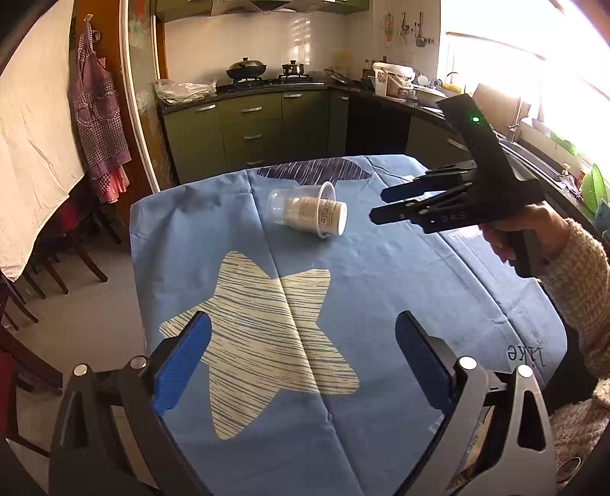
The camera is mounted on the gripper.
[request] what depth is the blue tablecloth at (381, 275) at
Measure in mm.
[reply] 284 millimeters
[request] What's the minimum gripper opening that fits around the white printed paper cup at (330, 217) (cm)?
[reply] 6.7 centimeters
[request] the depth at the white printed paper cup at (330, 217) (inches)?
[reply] 11.6 inches
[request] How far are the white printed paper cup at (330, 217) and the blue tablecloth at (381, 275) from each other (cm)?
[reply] 9.8 centimeters
